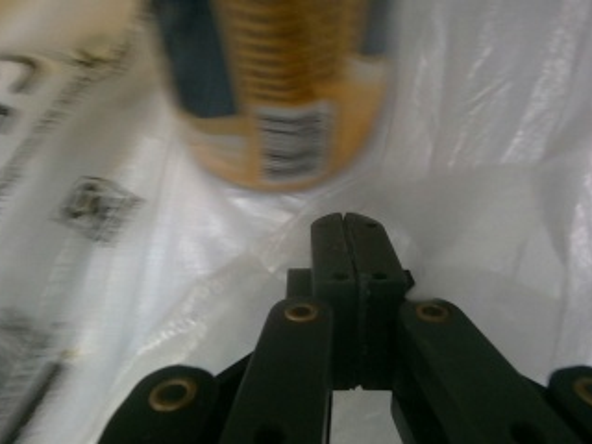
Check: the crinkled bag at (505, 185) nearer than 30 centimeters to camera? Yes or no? Yes
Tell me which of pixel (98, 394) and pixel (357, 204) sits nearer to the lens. Pixel (98, 394), I think.
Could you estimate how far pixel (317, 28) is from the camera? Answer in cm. Around 6.7 centimeters.
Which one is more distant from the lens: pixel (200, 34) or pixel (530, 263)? Pixel (530, 263) is more distant.
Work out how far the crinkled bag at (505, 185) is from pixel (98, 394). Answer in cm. They're about 11.9 centimeters apart.
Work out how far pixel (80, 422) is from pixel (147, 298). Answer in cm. The distance is about 2.9 centimeters.
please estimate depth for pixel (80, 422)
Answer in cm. Around 8.5 centimeters.
